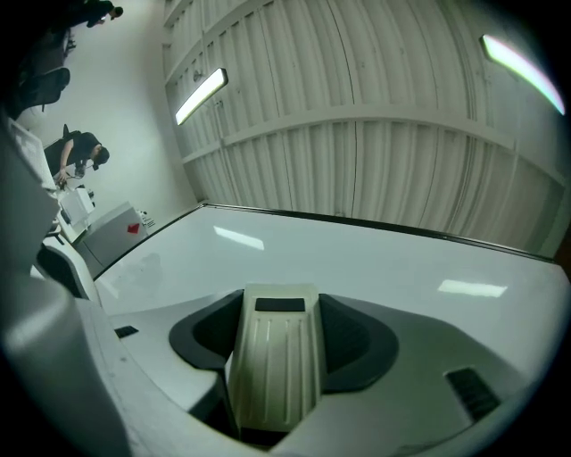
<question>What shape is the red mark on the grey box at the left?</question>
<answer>Roughly a diamond</answer>
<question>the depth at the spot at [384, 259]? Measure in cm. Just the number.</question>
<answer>12.3</answer>
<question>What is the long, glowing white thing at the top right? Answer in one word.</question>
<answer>Light</answer>
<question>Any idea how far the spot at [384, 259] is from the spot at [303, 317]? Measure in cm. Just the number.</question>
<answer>10.9</answer>
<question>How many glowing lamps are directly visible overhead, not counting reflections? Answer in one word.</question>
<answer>Two</answer>
